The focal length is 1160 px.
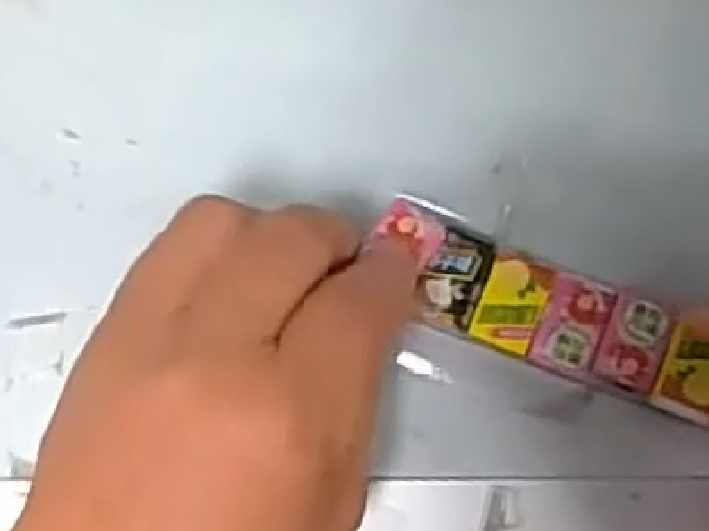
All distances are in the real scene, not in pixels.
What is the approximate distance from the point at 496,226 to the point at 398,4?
6.9 centimetres

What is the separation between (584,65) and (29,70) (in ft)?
0.515

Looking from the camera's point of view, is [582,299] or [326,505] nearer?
[326,505]

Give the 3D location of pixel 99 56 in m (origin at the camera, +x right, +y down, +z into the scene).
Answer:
(-0.073, -0.060, 0.333)

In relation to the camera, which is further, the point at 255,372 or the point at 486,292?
the point at 486,292

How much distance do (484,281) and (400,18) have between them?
0.260 ft

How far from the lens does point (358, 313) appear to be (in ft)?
0.861

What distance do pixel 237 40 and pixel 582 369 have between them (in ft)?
0.439

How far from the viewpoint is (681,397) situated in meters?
0.306

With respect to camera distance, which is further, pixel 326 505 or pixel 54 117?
pixel 54 117

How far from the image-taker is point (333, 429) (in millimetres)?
245

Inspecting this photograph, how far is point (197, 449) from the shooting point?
234 mm

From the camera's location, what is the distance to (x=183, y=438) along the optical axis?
0.235 meters

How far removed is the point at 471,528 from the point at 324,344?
0.090 m

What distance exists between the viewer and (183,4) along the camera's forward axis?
334 mm

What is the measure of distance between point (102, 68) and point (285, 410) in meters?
0.141

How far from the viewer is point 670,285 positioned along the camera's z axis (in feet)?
1.036

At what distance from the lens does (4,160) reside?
1.080 feet

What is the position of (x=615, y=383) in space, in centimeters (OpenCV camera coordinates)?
(6.9, 3.1, 30.8)

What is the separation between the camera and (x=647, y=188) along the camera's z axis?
1.053ft

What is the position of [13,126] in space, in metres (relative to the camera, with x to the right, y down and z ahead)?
(-0.097, -0.040, 0.330)
